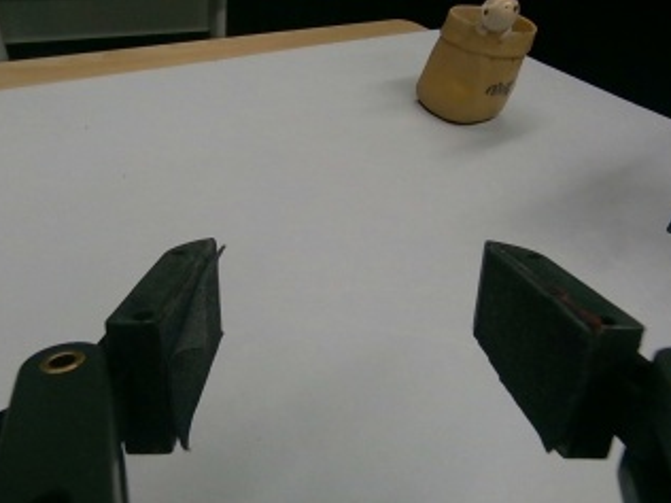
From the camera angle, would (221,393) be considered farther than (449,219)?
No

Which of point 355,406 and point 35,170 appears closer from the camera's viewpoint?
point 355,406

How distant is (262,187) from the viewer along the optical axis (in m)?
0.296

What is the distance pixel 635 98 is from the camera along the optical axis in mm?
632

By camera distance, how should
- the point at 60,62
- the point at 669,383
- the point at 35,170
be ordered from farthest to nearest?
the point at 60,62 > the point at 35,170 > the point at 669,383

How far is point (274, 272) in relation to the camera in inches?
9.55

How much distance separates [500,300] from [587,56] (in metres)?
0.717

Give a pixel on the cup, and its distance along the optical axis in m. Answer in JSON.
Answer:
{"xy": [474, 66], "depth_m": 0.382}

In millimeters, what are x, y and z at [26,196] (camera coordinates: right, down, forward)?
(-175, -31, 248)

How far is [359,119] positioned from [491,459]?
0.929 ft

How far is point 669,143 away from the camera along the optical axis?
1.533 feet

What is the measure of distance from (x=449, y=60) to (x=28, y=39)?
5.101 ft

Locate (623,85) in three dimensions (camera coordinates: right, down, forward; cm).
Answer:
(38.5, -22.3, 64.4)

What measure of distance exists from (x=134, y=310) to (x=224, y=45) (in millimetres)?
522

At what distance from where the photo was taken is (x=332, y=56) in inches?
19.43

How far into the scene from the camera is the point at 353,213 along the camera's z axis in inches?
11.56

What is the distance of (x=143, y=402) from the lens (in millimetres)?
68

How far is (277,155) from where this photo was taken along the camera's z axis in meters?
0.327
